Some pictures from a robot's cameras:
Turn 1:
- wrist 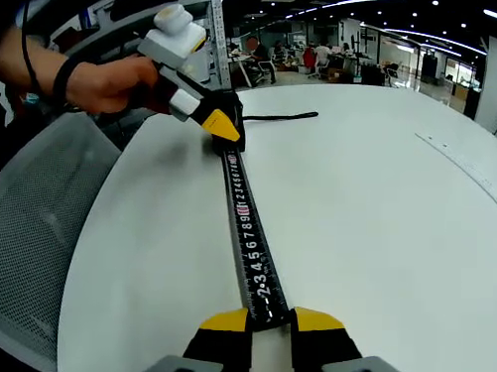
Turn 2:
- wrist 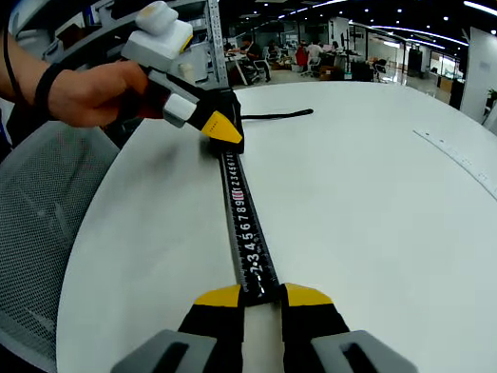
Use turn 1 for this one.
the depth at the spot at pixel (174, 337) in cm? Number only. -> 11.3
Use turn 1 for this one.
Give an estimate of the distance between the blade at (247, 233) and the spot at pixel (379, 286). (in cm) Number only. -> 11.1
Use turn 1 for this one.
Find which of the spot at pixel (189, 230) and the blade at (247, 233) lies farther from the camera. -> spot at pixel (189, 230)
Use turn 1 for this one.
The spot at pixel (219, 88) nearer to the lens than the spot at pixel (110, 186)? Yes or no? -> no
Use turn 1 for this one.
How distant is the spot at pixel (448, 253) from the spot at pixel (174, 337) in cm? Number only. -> 24.3
